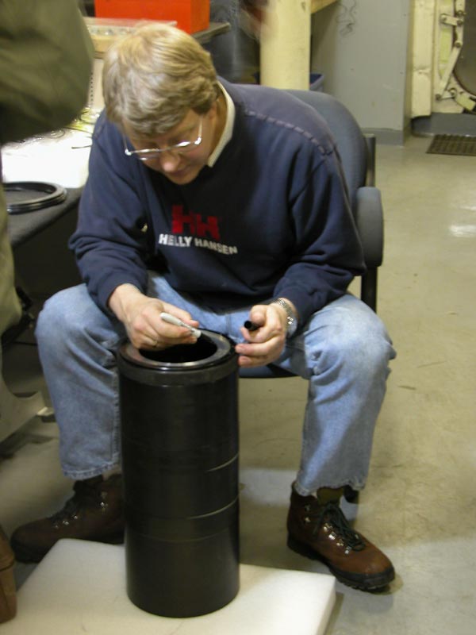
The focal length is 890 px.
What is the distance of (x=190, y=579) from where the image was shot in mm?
1491

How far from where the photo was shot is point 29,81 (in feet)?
3.35

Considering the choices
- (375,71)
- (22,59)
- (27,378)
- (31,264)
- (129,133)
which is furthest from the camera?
(375,71)

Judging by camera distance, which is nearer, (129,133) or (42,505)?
(129,133)

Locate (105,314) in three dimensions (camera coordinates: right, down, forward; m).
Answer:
(-0.25, -0.01, 1.68)

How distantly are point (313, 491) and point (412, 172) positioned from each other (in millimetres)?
3184

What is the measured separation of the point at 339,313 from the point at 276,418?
75 cm

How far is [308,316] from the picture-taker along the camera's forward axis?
5.34 ft

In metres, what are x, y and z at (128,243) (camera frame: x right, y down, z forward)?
(-0.21, -0.14, 1.73)

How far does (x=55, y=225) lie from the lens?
7.31 feet

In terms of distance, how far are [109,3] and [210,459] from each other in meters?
1.98

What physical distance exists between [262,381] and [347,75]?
3062 millimetres

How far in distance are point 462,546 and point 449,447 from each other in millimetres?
391

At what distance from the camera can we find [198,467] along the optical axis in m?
1.42

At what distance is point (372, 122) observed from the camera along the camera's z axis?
5133mm

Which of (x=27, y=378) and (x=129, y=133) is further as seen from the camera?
(x=27, y=378)

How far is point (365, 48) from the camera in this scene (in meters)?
4.99

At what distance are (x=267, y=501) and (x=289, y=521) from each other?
19 cm

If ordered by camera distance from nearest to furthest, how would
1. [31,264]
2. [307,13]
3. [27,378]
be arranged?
[27,378] → [31,264] → [307,13]

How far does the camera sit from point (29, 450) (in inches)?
86.2

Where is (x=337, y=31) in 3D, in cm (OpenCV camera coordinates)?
(56, -162, 500)

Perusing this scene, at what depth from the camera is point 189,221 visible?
167 centimetres

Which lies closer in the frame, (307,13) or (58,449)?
(58,449)
